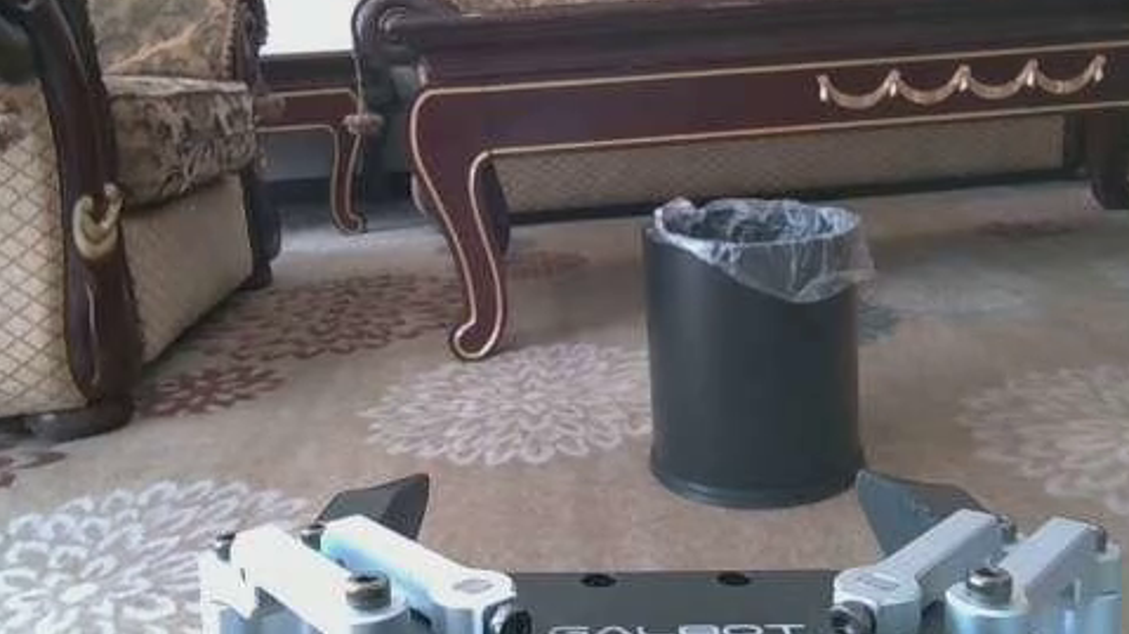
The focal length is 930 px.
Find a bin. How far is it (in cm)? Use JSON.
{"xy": [753, 364], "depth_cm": 86.7}
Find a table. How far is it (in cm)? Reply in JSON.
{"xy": [854, 81], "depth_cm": 139.4}
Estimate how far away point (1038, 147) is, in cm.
265.4
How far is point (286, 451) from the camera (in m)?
1.123
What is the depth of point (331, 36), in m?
3.272
